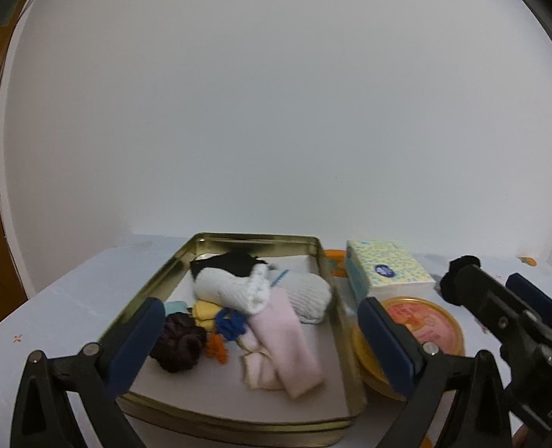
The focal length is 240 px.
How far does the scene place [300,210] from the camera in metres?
0.42

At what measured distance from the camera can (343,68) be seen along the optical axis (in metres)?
0.32

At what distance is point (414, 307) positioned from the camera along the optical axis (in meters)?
0.18

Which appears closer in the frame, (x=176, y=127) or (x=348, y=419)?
(x=348, y=419)

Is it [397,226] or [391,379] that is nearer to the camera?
[391,379]

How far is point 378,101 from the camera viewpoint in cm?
33.3

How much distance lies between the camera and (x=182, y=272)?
29.6cm

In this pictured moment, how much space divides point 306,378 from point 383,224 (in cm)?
33.5

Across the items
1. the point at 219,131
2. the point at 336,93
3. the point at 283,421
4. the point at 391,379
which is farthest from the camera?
the point at 219,131

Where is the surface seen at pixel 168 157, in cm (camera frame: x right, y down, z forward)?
(-20.5, -13.1, 40.3)

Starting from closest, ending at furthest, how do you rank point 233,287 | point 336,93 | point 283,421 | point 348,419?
1. point 348,419
2. point 283,421
3. point 233,287
4. point 336,93

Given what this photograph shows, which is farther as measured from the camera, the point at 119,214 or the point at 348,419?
the point at 119,214

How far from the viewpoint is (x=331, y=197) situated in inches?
15.82

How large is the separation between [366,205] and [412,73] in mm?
271

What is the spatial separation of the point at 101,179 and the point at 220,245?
35.7 cm

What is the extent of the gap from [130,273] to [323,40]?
19.77 inches

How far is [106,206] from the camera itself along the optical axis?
45.3cm

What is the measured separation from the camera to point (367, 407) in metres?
0.13

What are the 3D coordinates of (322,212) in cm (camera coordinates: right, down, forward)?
(8.3, -2.1, 41.3)

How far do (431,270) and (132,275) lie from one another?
501 mm

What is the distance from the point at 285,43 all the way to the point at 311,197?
28.5cm

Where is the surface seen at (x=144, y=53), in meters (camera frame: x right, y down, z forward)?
(-0.261, -0.358, 0.325)

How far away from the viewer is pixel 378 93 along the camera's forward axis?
1.077ft
